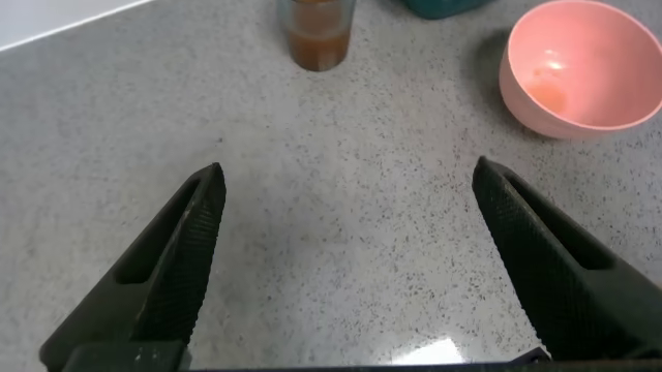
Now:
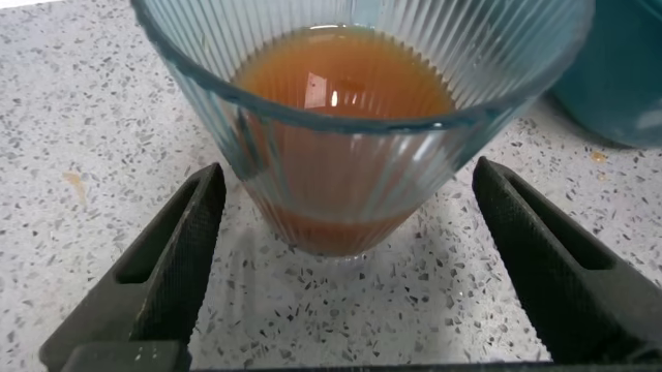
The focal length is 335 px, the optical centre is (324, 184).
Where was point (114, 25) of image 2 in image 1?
out of view
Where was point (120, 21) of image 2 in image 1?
out of view
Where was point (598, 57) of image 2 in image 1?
out of view
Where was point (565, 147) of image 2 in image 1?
[413, 22]
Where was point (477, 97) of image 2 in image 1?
[354, 0]
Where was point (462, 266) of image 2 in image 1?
[370, 68]
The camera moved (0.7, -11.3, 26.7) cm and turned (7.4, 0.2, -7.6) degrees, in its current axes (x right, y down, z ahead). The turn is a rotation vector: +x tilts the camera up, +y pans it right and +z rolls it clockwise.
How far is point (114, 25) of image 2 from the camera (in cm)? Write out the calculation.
Match in image 1: out of view, so can't triangulate
Depth by eye ≈ 19.8 cm
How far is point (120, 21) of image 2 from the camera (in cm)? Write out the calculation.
Match in image 1: out of view, so can't triangulate
Depth by eye ≈ 20.0 cm
